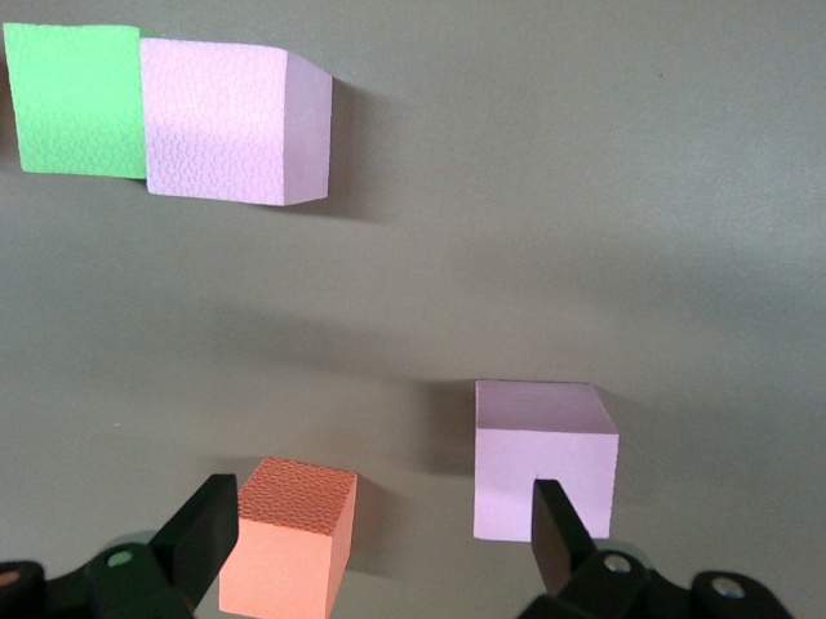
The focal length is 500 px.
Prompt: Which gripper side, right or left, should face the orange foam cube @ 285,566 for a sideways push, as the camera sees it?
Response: left

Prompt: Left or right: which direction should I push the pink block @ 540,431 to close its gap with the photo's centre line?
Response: left

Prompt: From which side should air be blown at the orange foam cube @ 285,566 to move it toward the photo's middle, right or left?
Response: left

